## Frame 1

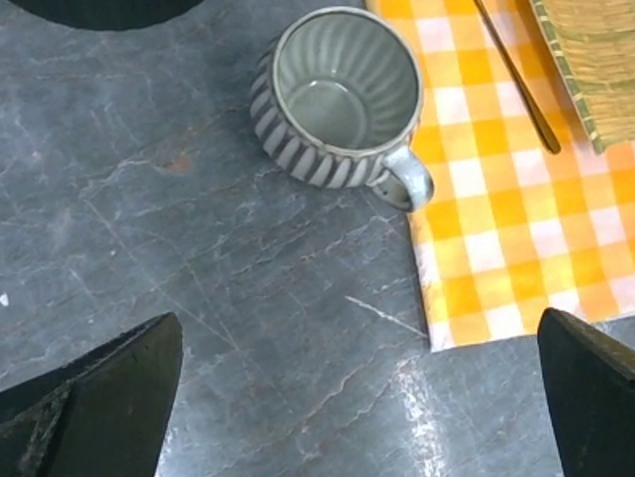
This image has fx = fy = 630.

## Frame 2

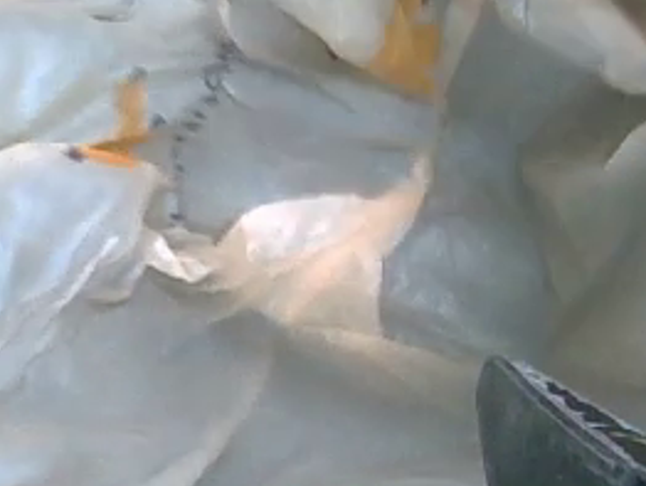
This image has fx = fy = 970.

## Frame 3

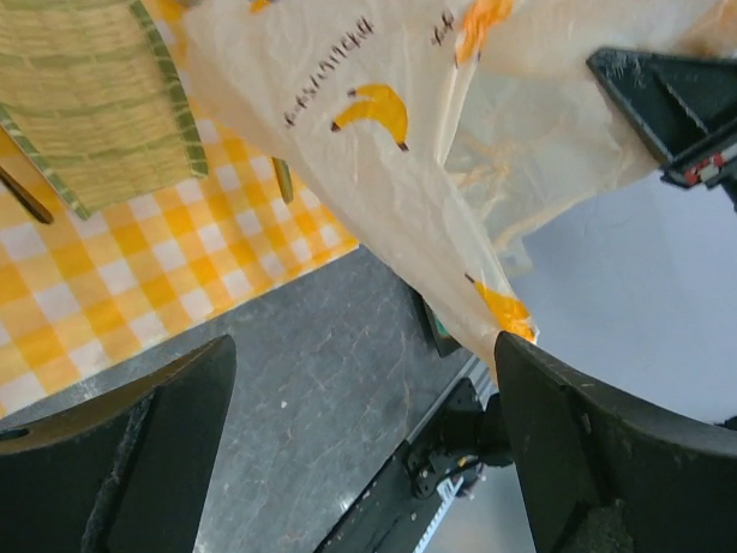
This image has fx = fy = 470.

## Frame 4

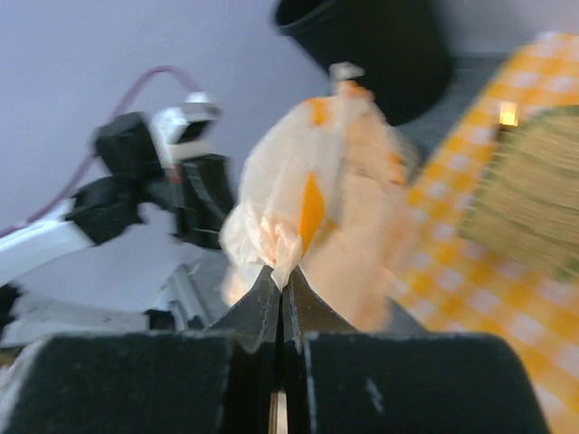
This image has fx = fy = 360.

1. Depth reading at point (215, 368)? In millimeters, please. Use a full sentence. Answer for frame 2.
The camera sees point (215, 368) at a depth of 308 mm.
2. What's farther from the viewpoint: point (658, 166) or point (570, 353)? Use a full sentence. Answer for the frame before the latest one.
Comparing point (658, 166) with point (570, 353), the object at greater depth is point (570, 353).
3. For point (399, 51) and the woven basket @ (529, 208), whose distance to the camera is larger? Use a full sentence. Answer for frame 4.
Of point (399, 51) and the woven basket @ (529, 208), the camera is farther from point (399, 51).
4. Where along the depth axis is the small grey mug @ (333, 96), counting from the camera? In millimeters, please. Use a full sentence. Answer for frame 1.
The camera sees the small grey mug @ (333, 96) at a depth of 418 mm.
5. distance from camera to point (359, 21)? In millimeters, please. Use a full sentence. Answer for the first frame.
In camera coordinates, point (359, 21) has a depth of 357 mm.
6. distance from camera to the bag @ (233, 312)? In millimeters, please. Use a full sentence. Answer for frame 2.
The estimated depth of the bag @ (233, 312) from the camera is 347 mm.
